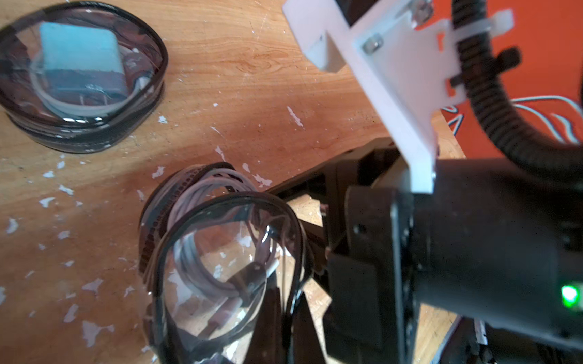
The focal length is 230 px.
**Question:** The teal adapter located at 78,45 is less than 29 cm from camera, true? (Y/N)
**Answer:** Y.

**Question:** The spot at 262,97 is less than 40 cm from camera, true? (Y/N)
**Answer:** Y.

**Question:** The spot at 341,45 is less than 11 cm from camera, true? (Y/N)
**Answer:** Y.

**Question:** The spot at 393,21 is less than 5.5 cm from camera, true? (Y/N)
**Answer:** N.

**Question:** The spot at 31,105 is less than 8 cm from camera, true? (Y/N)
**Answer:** N.

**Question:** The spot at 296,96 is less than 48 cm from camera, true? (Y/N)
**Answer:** Y.

